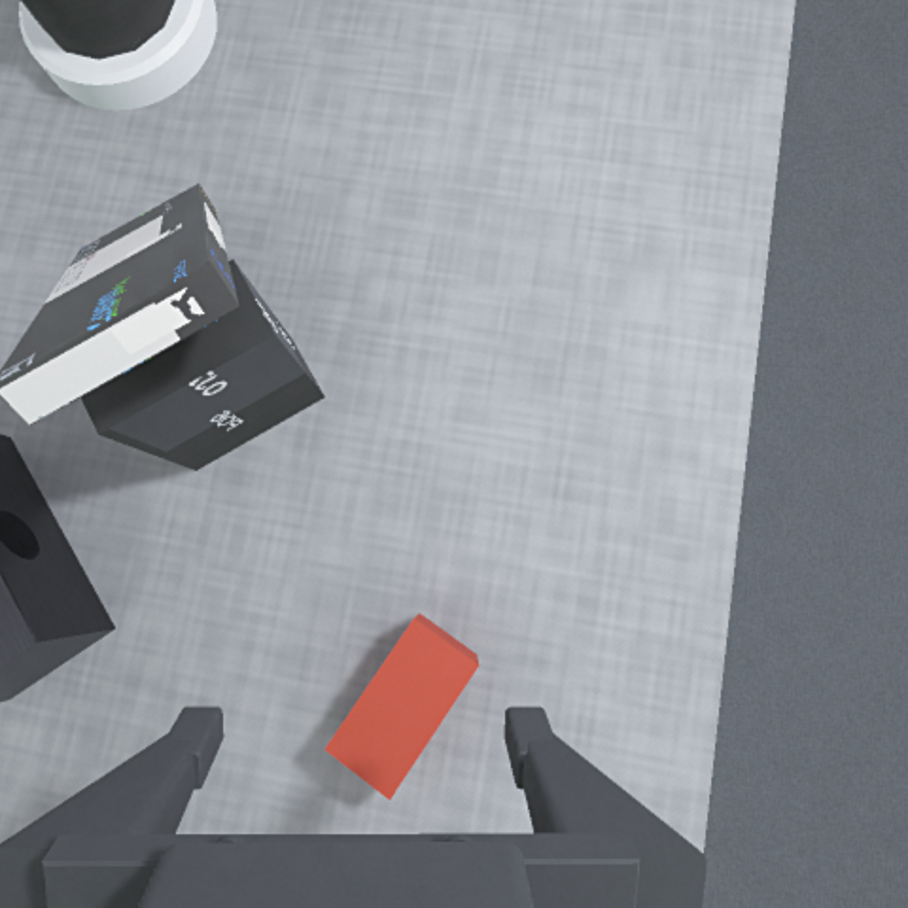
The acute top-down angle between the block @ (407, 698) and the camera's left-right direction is 56 deg.
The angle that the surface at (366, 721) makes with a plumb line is 90 deg.
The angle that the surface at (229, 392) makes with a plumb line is 0 deg.
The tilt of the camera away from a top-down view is 10 deg.
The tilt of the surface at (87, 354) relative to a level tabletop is 44 deg.
